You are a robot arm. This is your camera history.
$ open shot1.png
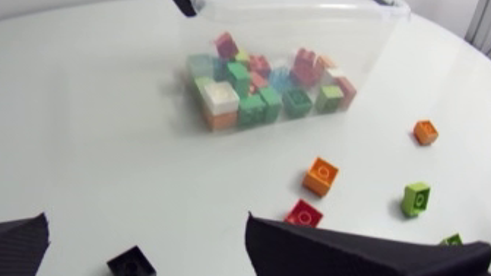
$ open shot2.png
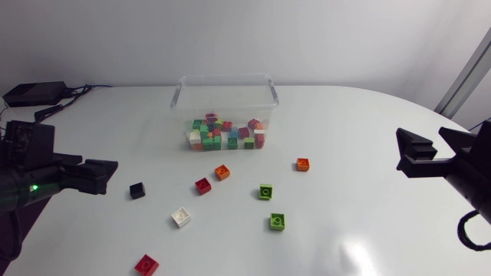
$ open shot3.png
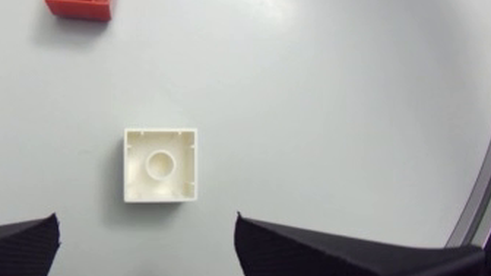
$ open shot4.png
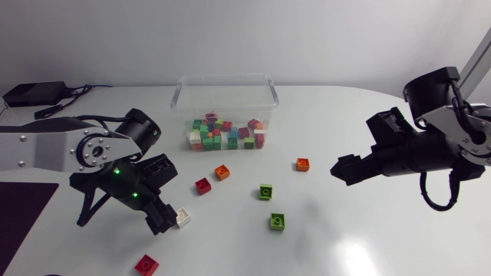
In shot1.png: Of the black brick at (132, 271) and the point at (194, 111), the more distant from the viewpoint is the point at (194, 111).
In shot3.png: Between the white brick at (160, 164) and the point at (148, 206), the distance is 22 mm.
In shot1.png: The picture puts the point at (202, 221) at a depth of 321 mm.
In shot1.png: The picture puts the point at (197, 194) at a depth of 342 mm.
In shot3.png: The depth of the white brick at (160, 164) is 155 mm.
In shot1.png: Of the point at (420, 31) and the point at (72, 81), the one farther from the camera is the point at (420, 31).
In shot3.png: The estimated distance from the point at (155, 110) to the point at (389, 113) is 149 mm.
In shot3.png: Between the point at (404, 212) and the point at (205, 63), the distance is 164 mm.
